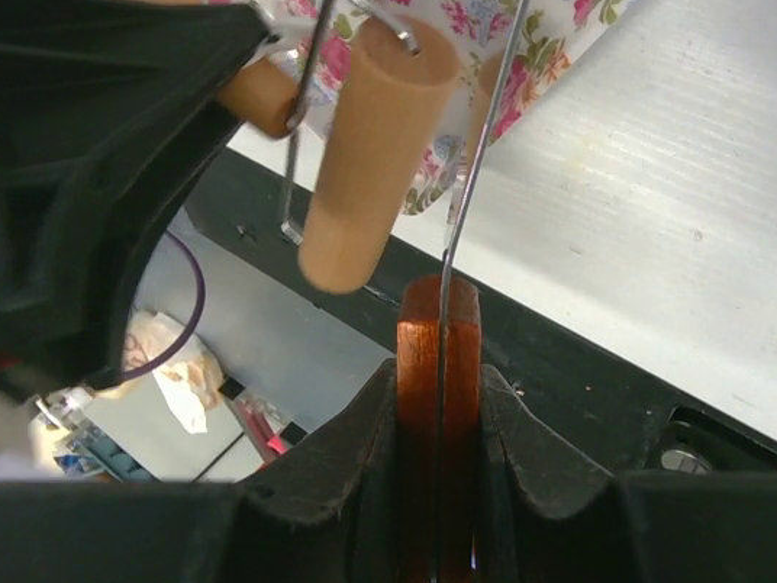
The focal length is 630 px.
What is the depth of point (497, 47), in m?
0.222
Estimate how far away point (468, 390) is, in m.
0.106
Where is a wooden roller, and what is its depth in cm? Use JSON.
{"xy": [397, 90], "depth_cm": 17.3}
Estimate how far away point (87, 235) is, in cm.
16.1
